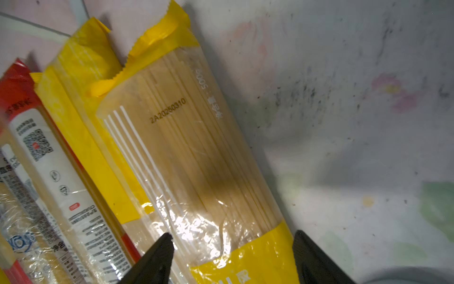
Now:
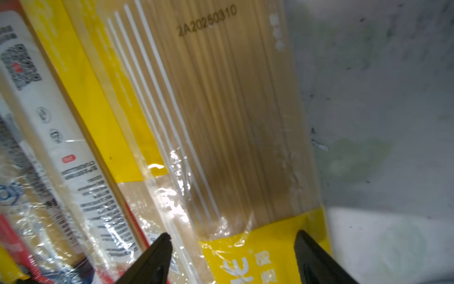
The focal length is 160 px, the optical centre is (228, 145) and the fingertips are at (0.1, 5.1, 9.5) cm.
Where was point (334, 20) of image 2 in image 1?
[242, 98]
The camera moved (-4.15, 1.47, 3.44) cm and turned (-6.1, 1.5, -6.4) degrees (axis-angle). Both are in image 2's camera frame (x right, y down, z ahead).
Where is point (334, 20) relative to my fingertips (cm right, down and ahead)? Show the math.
Same point in image 1: (242, 98)
Lens distortion: small
Corrected for the turn = (242, 98) rotated by (6.1, -1.5, 6.4) degrees = (245, 81)
Shift in x = 245 - 334 = -89 px
Pixels from centre = 245 - 228 = 17 px
Depth = (focal length × move right - pixels from centre × move ahead) / shift = (160 × (-4.15) - 17 × 3.44) / (-89) = (-664 - 58.48) / (-89) = -722.48 / (-89) = 8.1 cm
Right of the camera ≈ 5.4 cm
Down from the camera ≈ -6.0 cm
Offset = (right, down, depth) - fingertips = (5.4, -6.0, 8.1) - (0.1, 5.1, 9.5) = (5.3, -11.1, -1.4) cm
Between the fingers? no
